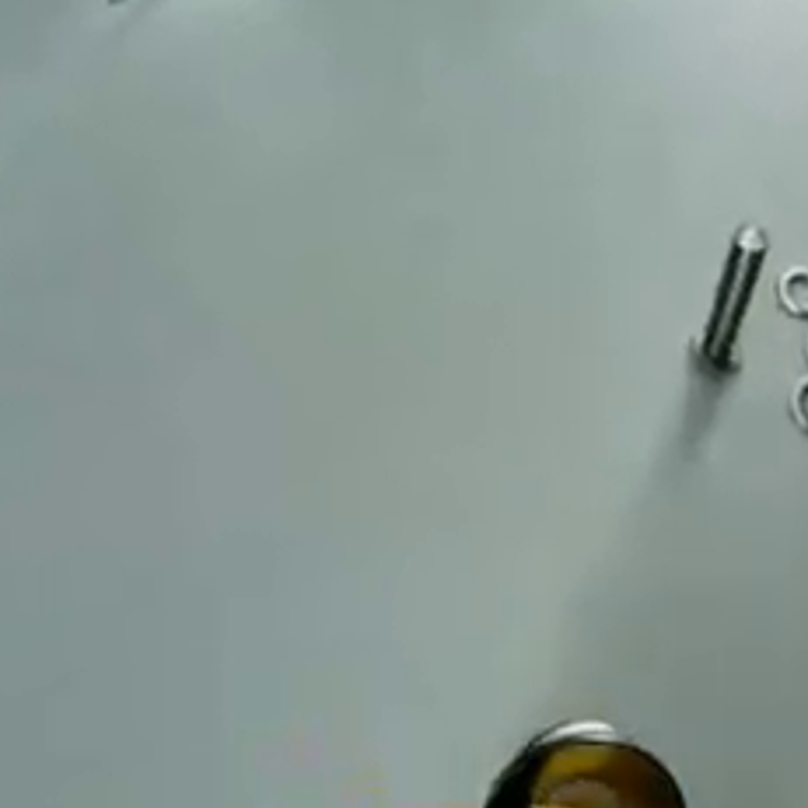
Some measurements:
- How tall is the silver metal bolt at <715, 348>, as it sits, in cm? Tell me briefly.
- The silver metal bolt at <715, 348> rises 6.0 centimeters from the work surface.
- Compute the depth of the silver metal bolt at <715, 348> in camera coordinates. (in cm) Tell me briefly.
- Looking through the camera, the silver metal bolt at <715, 348> is about 21.2 centimeters away.
